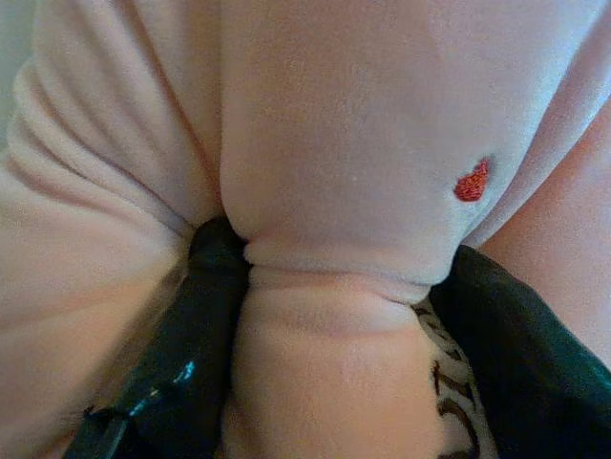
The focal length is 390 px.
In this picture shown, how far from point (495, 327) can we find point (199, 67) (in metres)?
0.07

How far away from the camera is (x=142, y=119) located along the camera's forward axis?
79 millimetres

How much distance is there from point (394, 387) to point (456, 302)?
2.4 cm

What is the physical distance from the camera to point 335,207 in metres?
0.07

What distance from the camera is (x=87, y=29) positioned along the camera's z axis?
7.2 centimetres

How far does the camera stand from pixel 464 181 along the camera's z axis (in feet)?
0.23

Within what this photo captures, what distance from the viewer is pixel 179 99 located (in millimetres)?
78

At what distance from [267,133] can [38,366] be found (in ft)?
0.20

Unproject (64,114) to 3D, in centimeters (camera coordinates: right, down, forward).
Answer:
(-5.1, -2.4, 8.0)

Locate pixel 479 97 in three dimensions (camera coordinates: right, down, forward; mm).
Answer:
(27, -21, 61)

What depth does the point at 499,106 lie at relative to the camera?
6.3cm

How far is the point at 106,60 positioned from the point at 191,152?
0.02 m

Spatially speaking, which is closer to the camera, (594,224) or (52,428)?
(52,428)

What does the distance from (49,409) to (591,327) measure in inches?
4.57

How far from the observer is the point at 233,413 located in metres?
0.07

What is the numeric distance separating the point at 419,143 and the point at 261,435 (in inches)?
2.20

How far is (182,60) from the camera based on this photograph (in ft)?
0.24

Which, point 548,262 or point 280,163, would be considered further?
point 548,262

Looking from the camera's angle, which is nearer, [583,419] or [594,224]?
[583,419]

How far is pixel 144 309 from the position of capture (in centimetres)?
8.1

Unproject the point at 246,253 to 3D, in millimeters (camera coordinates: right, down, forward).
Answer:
(-13, 5, 81)
